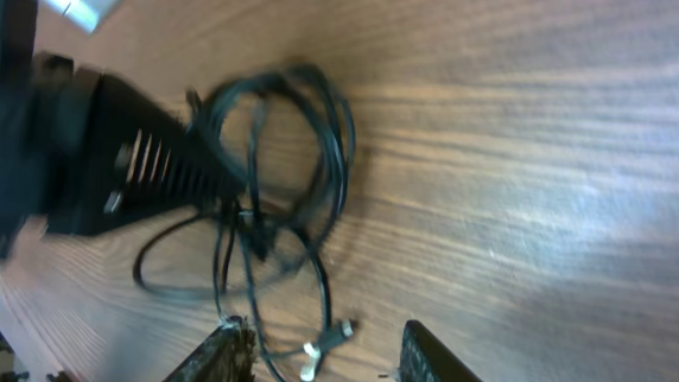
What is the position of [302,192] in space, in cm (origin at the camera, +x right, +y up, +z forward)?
(-2.7, -0.1, 27.3)

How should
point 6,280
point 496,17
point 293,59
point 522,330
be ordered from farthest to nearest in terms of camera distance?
point 6,280 > point 293,59 > point 496,17 > point 522,330

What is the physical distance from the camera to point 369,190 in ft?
0.79

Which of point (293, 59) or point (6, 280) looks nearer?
point (293, 59)

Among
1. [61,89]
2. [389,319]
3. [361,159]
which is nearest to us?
[61,89]

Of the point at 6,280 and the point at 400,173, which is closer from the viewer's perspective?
the point at 400,173

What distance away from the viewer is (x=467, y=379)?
0.07m

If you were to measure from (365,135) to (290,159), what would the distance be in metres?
0.07

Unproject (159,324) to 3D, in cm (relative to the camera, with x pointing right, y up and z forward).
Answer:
(-17.7, -13.1, 37.1)

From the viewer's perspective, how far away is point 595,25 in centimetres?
17.5

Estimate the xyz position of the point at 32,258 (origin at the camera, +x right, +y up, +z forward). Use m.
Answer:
(-0.516, -0.113, 0.627)

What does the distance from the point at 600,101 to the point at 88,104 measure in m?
0.21

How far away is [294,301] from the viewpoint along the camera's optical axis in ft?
0.88

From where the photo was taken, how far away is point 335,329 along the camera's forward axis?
24.4cm

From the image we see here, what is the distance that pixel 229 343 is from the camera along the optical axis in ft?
0.25

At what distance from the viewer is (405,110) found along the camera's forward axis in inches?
9.02

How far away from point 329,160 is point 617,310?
165mm

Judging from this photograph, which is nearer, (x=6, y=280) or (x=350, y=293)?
(x=350, y=293)

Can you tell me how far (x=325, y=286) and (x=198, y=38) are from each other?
0.900 feet

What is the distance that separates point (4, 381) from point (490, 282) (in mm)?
4084

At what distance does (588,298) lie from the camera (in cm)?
16.7

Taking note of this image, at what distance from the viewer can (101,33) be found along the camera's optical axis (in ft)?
1.72

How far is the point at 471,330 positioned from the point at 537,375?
3.3cm
